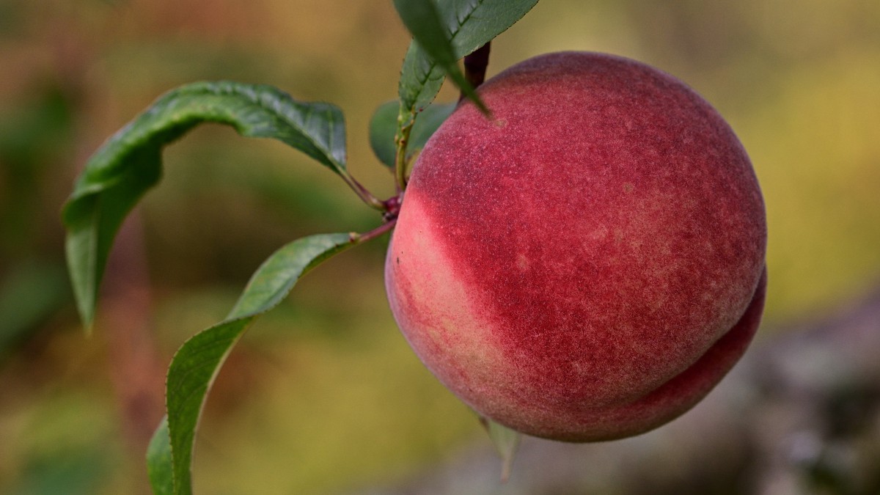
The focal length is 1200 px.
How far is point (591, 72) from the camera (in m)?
0.206
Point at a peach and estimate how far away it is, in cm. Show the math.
Location: (581, 250)
Endpoints: (507, 424), (657, 70)
Size in pixels = sqrt((657 - 507)^2 + (424 - 70)^2) = 384 px
Actual size: about 6.3 cm
Depth = focal length * actual size / size in pixels = 1200 * 6.3 / 384 = 19.7 cm
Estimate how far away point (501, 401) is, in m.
0.206
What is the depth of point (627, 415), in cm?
21.0
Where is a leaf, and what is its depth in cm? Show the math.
Location: (144, 160)
Endpoints: (65, 224), (331, 105)
Size in pixels = sqrt((331 - 65)^2 + (224 - 105)^2) = 291 px
Actual size: about 6.0 cm
Depth = focal length * actual size / size in pixels = 1200 * 6.0 / 291 = 24.7 cm
